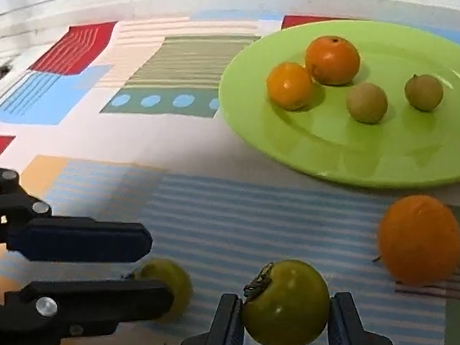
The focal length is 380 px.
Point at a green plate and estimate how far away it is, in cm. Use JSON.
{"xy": [454, 142], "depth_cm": 22.0}
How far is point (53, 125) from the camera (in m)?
0.280
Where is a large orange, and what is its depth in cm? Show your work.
Pixel: (419, 240)
Edges: (419, 195), (419, 285)
Size in the image = 285 − 195 = 90 px
Actual size ≈ 3.9 cm
Depth = focal length × actual size ÷ size in the image = 380 × 3.9 ÷ 90 = 16.5 cm
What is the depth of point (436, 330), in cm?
15.4
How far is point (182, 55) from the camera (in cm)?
33.6
